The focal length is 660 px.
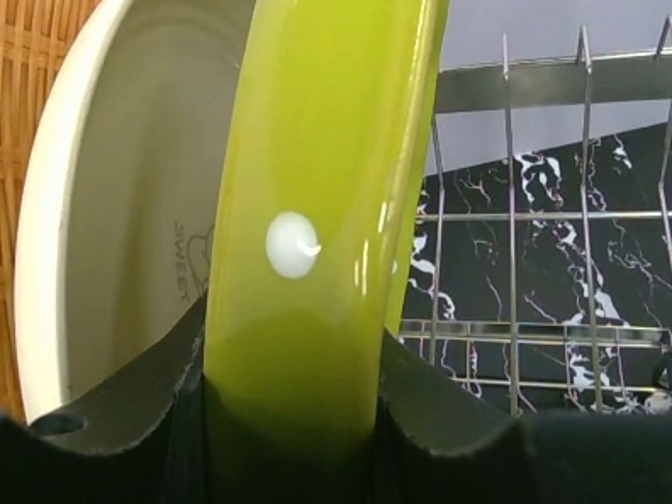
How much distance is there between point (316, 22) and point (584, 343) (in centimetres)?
54.3

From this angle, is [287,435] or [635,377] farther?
[635,377]

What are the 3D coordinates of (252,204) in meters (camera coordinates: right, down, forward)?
(-0.011, -0.006, 0.085)

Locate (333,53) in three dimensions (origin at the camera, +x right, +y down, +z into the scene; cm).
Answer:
(0.0, -2.5, 8.2)

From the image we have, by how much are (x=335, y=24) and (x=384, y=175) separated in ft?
0.066

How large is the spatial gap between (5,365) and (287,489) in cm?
11.3

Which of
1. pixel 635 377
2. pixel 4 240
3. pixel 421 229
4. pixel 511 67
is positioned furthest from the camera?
pixel 421 229

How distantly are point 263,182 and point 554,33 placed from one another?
540 mm

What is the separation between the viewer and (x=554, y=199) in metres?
0.656

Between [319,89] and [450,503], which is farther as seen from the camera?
[319,89]

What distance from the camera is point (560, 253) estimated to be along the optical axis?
62.8 centimetres

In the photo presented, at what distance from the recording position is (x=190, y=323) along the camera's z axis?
0.375ft

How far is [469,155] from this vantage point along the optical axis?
0.689 meters

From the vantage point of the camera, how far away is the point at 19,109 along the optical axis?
0.168m

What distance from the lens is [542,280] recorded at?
619 mm

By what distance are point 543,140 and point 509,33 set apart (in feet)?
0.526

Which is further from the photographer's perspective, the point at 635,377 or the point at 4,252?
the point at 635,377

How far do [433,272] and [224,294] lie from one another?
1.873ft

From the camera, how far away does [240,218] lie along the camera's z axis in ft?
0.280

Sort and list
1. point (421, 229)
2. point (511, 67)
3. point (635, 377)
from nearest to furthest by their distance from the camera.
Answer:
point (511, 67) < point (635, 377) < point (421, 229)

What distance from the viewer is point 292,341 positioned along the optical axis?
86 millimetres

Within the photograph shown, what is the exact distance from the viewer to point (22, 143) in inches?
6.73

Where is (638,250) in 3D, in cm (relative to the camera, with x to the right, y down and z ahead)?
(27.2, -0.2, 61.1)
